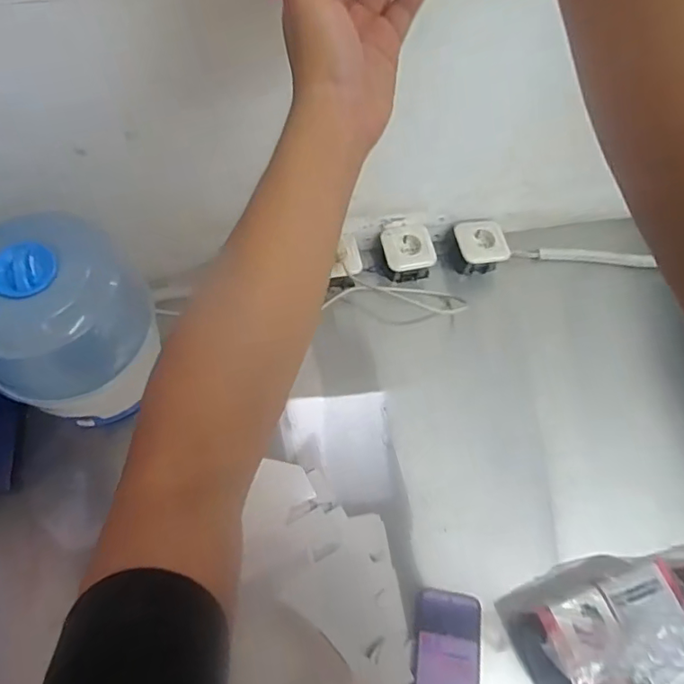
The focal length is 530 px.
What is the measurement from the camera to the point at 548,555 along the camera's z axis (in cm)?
104.3

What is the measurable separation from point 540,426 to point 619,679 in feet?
1.68

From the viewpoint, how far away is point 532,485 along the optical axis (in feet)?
3.51

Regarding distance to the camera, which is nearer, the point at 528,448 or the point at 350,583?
the point at 350,583

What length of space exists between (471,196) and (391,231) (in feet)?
0.46

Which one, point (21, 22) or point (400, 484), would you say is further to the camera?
point (400, 484)

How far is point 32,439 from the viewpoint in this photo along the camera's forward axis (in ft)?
2.45

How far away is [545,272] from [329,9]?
2.431ft

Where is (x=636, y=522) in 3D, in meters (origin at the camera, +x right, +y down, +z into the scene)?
(0.511, 0.314, 0.946)

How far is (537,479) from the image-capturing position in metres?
1.06

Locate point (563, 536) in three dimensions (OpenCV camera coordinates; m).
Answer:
(0.423, 0.373, 1.035)

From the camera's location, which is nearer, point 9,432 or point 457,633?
point 457,633

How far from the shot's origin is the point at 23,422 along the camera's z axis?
736mm

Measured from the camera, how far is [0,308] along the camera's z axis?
56.0cm

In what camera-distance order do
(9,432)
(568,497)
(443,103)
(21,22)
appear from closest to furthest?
(21,22), (9,432), (443,103), (568,497)

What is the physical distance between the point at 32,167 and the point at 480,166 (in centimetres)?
64.4

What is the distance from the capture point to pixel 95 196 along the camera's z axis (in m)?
0.66

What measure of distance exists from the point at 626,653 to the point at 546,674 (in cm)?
11.5

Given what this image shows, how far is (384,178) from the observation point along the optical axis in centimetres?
85.8

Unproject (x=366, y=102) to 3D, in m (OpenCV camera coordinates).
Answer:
(0.015, -0.156, 0.345)

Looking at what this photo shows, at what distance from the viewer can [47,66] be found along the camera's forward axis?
553 millimetres

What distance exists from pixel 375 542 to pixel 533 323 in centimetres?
53.7

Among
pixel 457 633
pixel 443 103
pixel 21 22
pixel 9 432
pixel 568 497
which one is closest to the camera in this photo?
pixel 21 22
